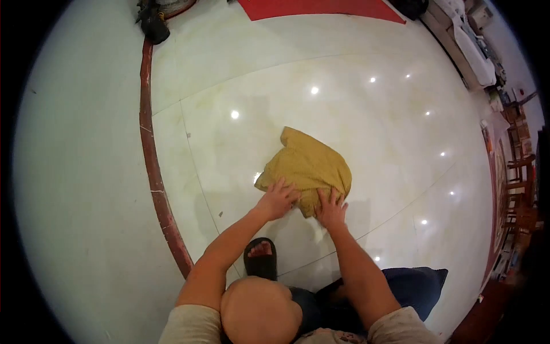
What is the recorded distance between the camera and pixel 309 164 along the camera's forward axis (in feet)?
2.009

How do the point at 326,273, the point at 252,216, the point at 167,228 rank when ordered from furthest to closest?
the point at 326,273, the point at 167,228, the point at 252,216

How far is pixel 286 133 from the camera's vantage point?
0.610 m

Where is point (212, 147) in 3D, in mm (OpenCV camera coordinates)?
(-247, -84, 595)

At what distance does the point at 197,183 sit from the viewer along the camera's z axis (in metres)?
0.582

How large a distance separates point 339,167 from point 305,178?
0.139m

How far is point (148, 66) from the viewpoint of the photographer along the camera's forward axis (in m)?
0.569

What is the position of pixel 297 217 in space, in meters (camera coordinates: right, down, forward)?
(0.056, 0.166, 0.603)

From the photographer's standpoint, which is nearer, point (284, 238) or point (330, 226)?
point (330, 226)

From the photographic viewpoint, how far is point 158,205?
0.491 m

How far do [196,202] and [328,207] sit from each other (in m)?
0.457

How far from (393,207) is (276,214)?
518 millimetres

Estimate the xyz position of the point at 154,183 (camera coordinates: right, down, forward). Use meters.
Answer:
(-0.457, 0.045, 0.508)

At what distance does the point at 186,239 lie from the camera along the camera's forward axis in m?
0.555

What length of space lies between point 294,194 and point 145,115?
26.78 inches

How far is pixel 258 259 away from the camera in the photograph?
54.7cm

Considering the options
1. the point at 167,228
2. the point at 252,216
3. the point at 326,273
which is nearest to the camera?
the point at 252,216

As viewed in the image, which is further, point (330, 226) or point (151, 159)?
point (151, 159)

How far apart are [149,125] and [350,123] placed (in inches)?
33.28

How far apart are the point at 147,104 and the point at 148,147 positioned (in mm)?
215

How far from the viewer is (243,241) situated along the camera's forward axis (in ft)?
1.241

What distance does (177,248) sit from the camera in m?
0.505

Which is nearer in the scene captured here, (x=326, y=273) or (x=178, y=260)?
(x=178, y=260)
